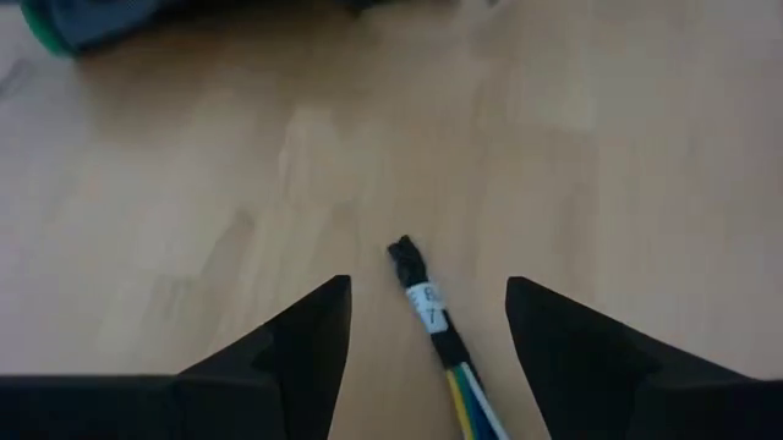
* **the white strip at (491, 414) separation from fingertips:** 0.04 metres.
